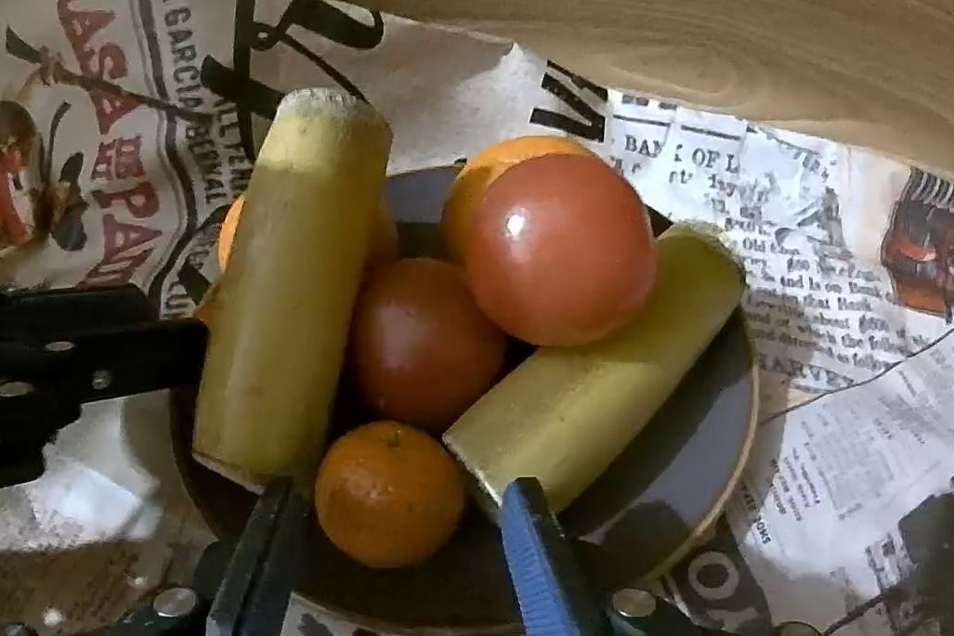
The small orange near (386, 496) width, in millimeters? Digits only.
37
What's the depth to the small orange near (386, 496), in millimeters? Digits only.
132
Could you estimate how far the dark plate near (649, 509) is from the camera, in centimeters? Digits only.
13.8
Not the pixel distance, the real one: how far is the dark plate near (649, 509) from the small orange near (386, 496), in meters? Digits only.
0.070
